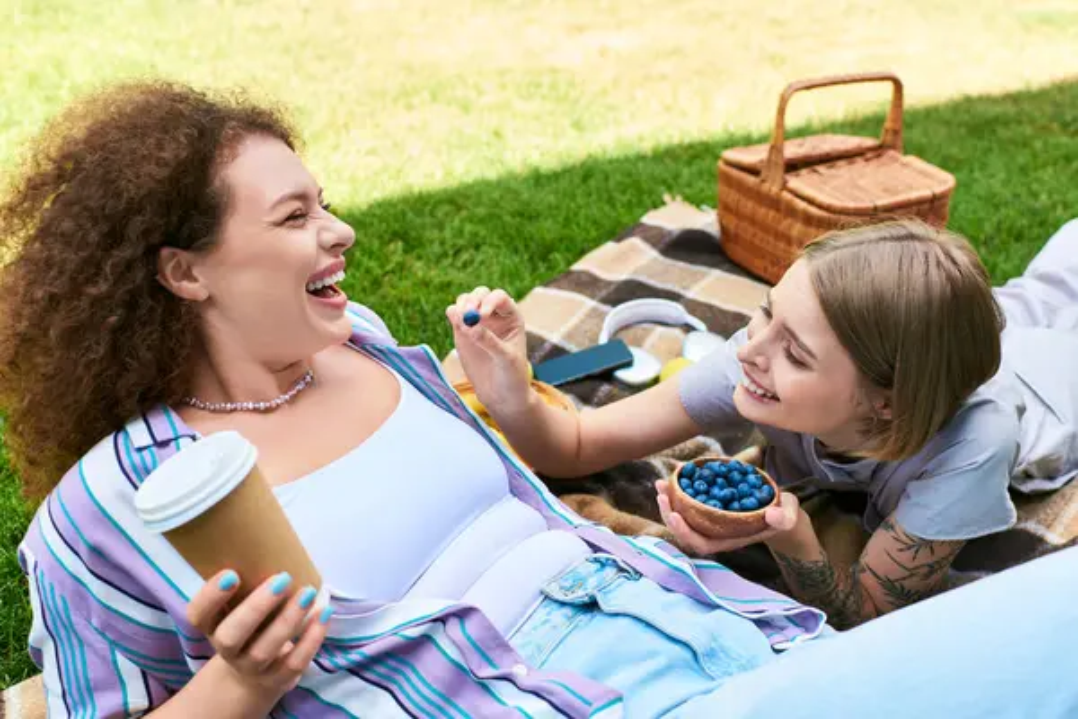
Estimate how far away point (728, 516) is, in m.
2.273
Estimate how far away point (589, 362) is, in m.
3.457
